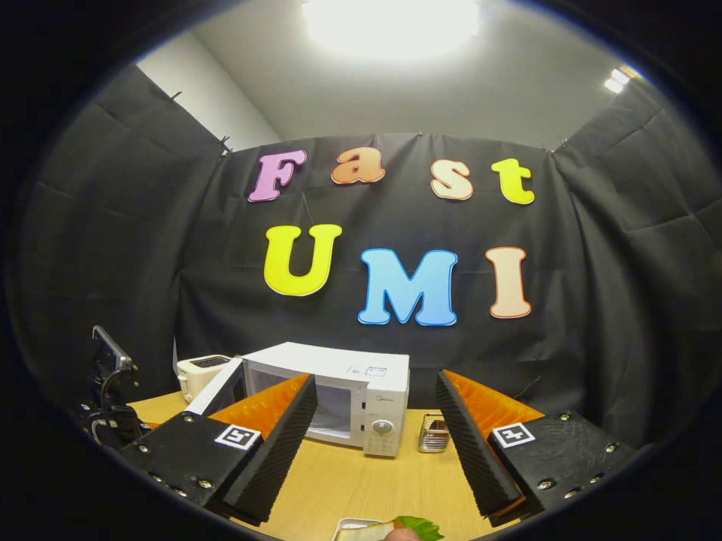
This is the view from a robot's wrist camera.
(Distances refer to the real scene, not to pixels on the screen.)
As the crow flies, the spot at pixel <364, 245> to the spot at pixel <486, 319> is 54 centimetres.
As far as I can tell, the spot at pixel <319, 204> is 94 centimetres from the camera.
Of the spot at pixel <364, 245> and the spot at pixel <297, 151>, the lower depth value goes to the spot at pixel <364, 245>.
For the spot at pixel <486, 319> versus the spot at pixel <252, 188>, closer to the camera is the spot at pixel <486, 319>.
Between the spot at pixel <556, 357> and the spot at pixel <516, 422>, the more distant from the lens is the spot at pixel <556, 357>.
